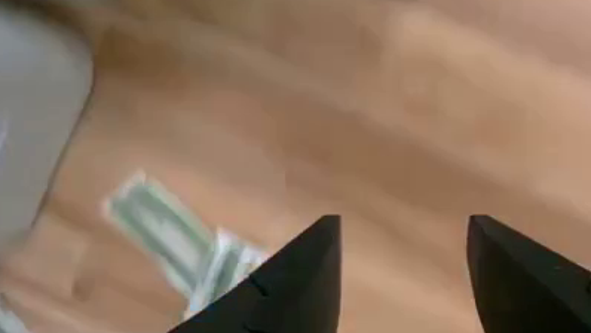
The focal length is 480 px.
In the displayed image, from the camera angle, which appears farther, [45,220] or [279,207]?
[45,220]

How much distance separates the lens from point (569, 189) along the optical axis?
0.22m

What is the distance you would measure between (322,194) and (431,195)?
0.06 metres

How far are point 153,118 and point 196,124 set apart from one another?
24 mm

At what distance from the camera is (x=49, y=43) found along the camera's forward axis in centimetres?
23.3

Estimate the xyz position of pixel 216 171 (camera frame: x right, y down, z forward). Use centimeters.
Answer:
(-4.0, 0.3, 25.8)

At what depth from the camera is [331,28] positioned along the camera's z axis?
23.5cm

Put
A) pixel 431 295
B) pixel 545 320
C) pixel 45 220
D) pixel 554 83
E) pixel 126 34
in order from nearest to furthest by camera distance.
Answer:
pixel 545 320
pixel 554 83
pixel 431 295
pixel 126 34
pixel 45 220

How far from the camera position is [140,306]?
277 mm

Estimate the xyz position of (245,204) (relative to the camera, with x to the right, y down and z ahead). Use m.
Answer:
(-0.025, 0.020, 0.256)

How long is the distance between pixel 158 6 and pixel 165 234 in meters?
0.12

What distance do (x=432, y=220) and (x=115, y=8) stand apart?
19.6cm

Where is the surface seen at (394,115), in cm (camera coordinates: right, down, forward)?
(4.9, -2.5, 23.3)

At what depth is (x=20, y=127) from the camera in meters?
0.23

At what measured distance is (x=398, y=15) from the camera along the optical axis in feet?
0.74

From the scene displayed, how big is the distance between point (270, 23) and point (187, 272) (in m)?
0.14

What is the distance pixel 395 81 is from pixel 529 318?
17.3 centimetres

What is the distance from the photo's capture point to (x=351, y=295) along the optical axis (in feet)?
0.82

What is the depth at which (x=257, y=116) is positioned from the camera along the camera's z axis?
0.817 feet

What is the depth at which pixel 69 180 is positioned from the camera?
27.8 cm

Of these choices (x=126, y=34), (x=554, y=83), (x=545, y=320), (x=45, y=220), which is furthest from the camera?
(x=45, y=220)

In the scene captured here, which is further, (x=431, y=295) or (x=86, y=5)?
(x=86, y=5)
